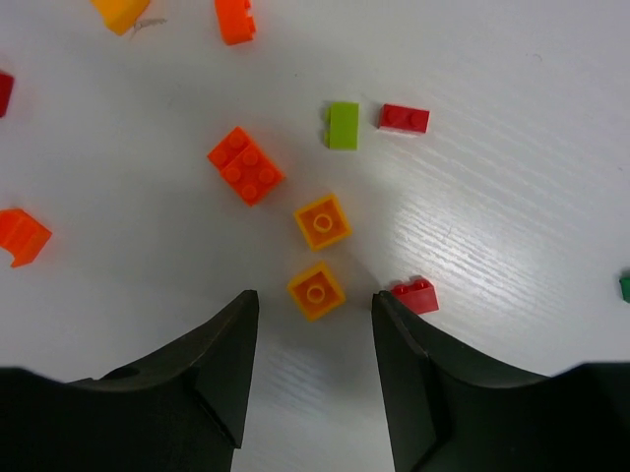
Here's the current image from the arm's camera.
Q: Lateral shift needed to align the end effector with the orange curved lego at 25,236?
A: 10.9 centimeters left.
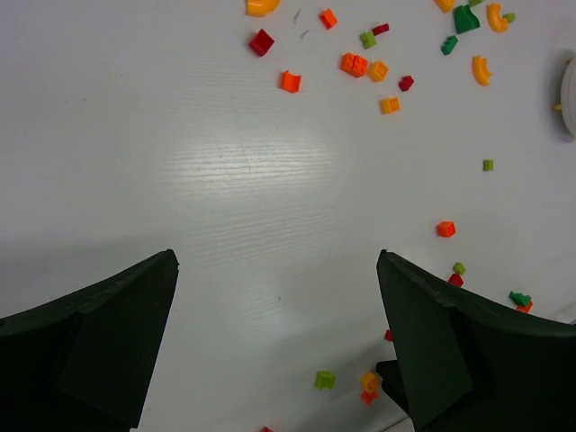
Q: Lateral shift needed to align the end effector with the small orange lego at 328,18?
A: 4.6 centimeters right.
